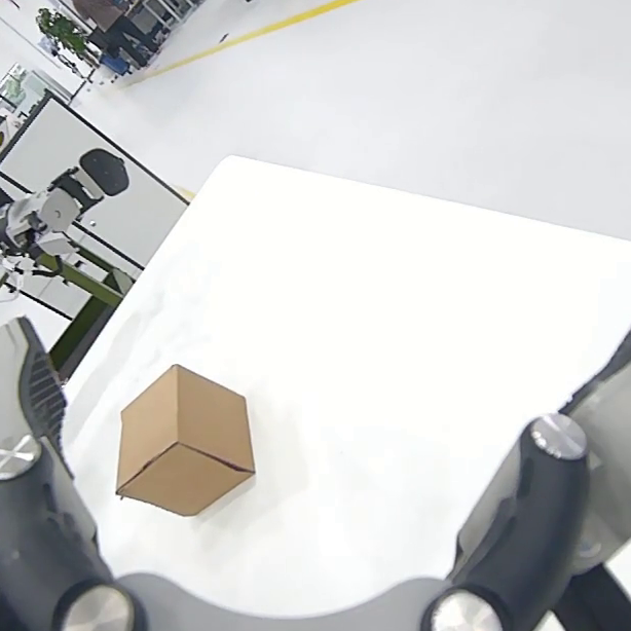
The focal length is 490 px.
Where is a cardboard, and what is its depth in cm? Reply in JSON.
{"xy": [183, 450], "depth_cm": 37.1}
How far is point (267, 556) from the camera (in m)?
0.35
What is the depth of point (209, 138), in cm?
295.0
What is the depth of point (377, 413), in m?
0.35
